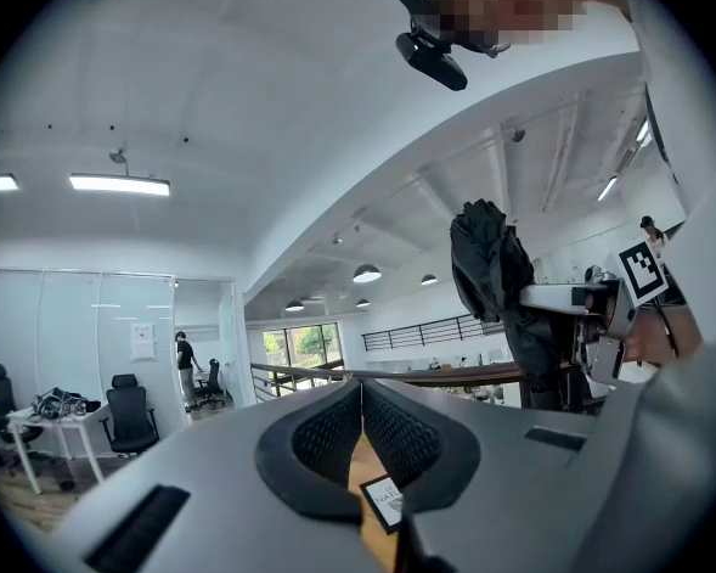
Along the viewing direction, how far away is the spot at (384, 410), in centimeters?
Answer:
8.1 cm from the camera.
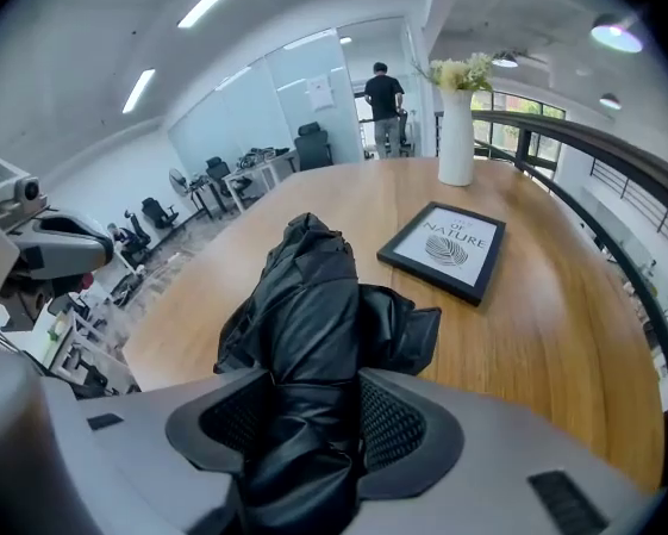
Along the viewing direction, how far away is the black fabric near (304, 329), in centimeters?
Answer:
9.6 cm from the camera.
